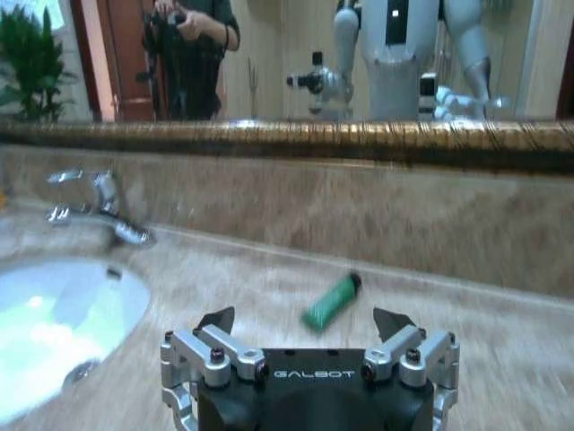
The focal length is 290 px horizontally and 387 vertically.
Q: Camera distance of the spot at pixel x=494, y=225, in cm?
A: It's roughly 39.3 cm from the lens.
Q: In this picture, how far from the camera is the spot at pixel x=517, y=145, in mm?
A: It's roughly 361 mm from the lens.
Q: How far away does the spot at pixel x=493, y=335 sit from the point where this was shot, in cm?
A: About 34.3 cm from the camera.
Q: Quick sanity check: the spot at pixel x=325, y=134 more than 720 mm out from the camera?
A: no
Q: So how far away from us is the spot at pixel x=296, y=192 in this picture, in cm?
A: About 50.9 cm from the camera.
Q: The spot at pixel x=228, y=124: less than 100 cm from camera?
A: yes
